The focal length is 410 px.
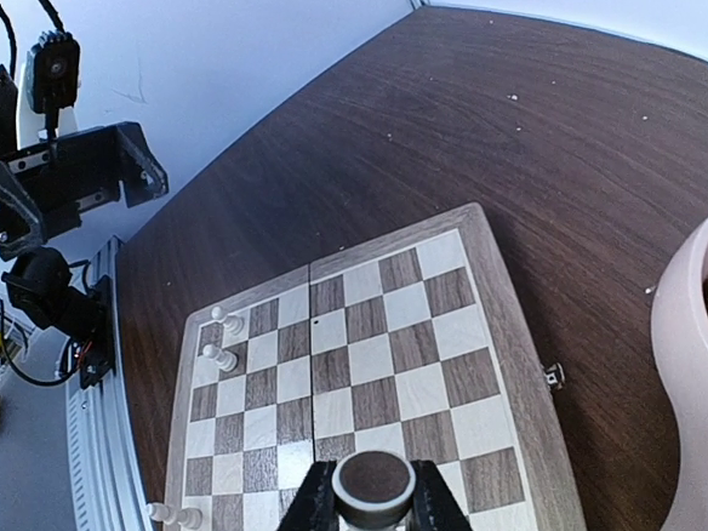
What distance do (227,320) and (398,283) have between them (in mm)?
143

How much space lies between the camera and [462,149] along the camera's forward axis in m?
0.369

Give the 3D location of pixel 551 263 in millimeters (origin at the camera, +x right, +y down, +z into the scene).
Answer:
(136, -1, 263)

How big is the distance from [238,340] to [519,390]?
220 mm

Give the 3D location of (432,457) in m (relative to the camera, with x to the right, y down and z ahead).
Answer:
(0.042, 0.105, 0.205)

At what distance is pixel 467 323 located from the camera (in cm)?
24.2

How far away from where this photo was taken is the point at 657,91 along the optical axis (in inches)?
11.64

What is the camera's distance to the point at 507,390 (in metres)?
0.207

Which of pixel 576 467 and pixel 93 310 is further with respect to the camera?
pixel 93 310

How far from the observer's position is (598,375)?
207mm

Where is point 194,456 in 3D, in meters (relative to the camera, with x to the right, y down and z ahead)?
(-0.123, 0.146, 0.276)

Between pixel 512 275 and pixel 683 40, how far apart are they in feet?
1.218

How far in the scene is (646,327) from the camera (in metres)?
0.206

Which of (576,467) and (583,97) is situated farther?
(583,97)

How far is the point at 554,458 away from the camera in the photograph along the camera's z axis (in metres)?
0.174

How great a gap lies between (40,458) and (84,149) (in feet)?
1.467

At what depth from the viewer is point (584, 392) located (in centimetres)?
20.6

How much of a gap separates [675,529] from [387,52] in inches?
25.41

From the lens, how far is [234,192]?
1.713ft

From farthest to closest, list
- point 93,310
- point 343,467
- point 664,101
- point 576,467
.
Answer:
point 93,310
point 664,101
point 576,467
point 343,467

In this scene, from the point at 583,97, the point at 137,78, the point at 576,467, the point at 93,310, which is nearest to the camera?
the point at 576,467

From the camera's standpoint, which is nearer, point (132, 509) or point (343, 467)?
point (343, 467)

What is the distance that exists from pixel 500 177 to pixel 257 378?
0.832 ft
